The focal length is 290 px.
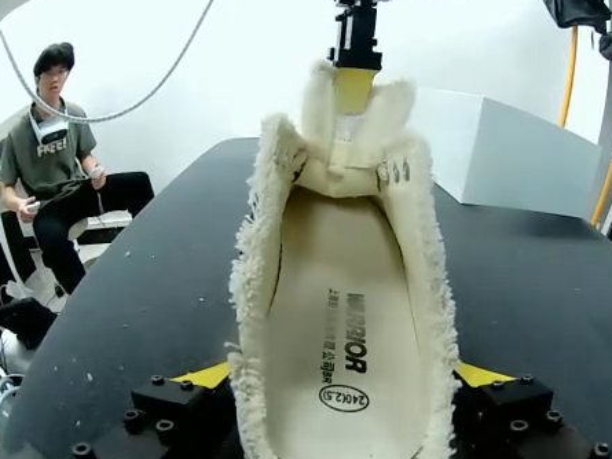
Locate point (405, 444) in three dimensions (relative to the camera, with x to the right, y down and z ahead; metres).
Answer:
(0.027, 0.062, 0.063)

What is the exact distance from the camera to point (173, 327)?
0.15m

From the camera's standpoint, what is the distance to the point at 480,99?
27.1 cm

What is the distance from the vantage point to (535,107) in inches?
39.32

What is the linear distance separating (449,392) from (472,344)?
0.290 ft

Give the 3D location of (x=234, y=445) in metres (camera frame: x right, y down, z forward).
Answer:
(-0.032, 0.085, 0.090)

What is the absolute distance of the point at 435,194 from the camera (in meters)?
0.35

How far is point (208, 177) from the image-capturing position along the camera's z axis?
385mm

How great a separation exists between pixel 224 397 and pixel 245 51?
1.44 meters

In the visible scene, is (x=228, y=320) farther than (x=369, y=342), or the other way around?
(x=228, y=320)

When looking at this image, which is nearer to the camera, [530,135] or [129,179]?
[530,135]

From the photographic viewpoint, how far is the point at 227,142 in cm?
62.0

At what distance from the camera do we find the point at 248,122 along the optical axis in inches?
52.73

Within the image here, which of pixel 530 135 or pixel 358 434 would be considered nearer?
pixel 358 434

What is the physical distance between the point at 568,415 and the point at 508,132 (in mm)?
321

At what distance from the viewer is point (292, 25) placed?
1.12m

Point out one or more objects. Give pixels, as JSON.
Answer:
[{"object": "tongue", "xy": [347, 140]}]

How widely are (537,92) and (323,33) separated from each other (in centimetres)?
106.8
